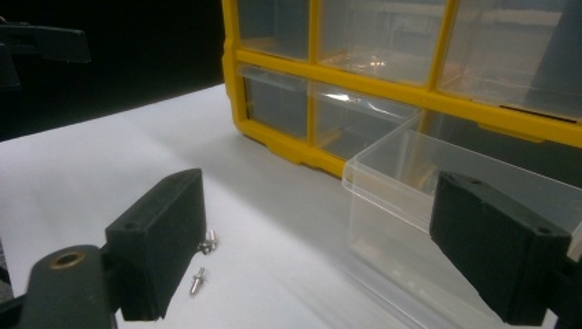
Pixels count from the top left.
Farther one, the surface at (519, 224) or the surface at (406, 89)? surface at (406, 89)
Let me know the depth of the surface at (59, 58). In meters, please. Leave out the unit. 0.249
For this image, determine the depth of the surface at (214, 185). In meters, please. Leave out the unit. 0.333
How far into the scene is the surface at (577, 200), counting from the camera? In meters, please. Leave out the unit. 0.159
